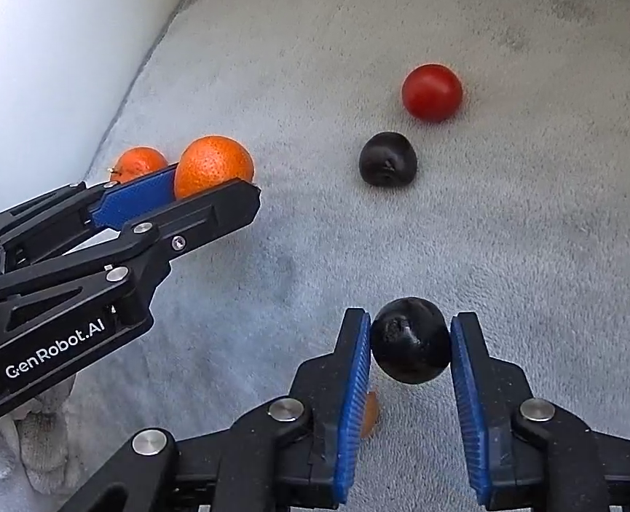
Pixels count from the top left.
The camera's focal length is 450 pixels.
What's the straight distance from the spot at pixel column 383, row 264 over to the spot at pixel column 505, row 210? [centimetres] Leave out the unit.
5.3
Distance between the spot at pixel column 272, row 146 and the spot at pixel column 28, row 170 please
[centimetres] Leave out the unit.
22.8
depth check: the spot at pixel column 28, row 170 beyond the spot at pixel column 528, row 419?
Yep.
